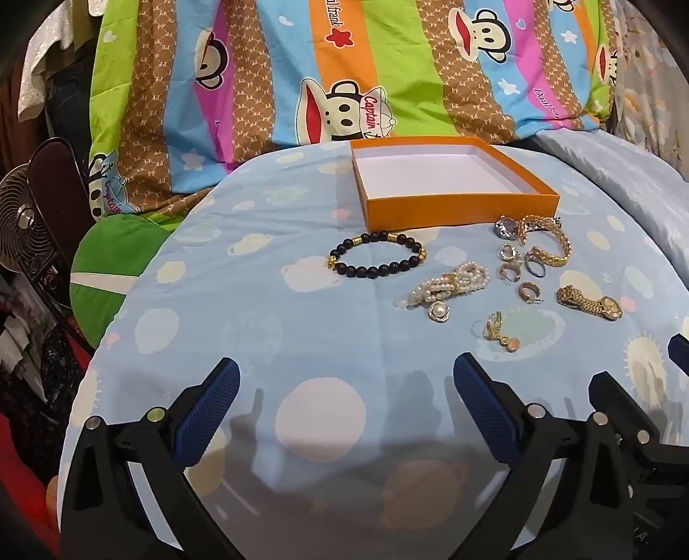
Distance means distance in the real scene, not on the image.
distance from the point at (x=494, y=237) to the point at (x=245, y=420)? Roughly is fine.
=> Roughly 232 millimetres in a straight line.
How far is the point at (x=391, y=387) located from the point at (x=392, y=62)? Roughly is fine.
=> They're about 639 millimetres apart.
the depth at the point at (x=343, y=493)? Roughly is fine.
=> It's about 92 millimetres away.
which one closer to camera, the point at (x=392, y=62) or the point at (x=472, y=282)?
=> That would be the point at (x=472, y=282).
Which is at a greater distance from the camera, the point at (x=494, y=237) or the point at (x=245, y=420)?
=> It's the point at (x=494, y=237).
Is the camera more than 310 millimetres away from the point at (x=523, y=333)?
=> Nope.
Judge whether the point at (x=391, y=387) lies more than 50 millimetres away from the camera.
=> Yep.
